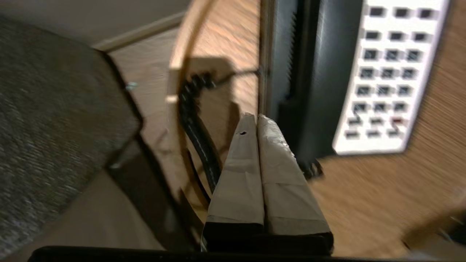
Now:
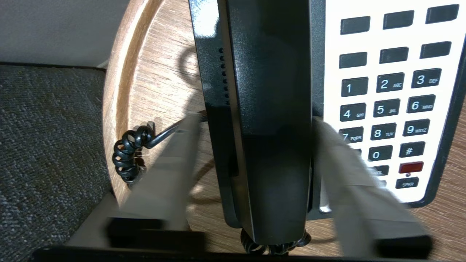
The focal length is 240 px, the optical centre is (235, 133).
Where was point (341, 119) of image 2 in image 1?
[360, 77]
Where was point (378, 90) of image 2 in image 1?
[383, 59]
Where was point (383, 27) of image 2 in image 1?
[393, 14]
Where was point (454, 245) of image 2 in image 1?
[411, 201]
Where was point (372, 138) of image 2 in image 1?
[376, 95]
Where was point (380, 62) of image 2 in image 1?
[387, 39]
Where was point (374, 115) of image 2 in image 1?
[380, 77]
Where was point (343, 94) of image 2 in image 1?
[363, 59]
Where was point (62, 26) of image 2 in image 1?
out of view
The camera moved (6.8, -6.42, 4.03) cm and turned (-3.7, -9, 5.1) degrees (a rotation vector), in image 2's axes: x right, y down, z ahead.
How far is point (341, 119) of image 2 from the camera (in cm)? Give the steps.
In image 1: (360, 77)
Lens distortion: small
Corrected for the turn = (360, 77) rotated by (3.7, 9, -5.1) degrees = (409, 40)
Disparity in y = 40 - 119 = -79 px
Pixels from centre = 40 - 133 = -93 px
Depth = (focal length * move down - pixels from centre * move ahead) / disparity = (240 * (-6.42) - (-93) * 4.03) / (-79) = (-1540.8 - (-374.79)) / (-79) = -1166.01 / (-79) = 14.8 cm
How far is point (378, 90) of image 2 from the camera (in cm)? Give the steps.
In image 1: (383, 59)
Lens distortion: small
Corrected for the turn = (383, 59) rotated by (3.7, 9, -5.1) degrees = (437, 15)
Disparity in y = 15 - 90 = -75 px
Pixels from centre = 15 - 133 = -118 px
Depth = (focal length * move down - pixels from centre * move ahead) / disparity = (240 * (-6.42) - (-118) * 4.03) / (-75) = (-1540.8 - (-475.54)) / (-75) = -1065.26 / (-75) = 14.2 cm
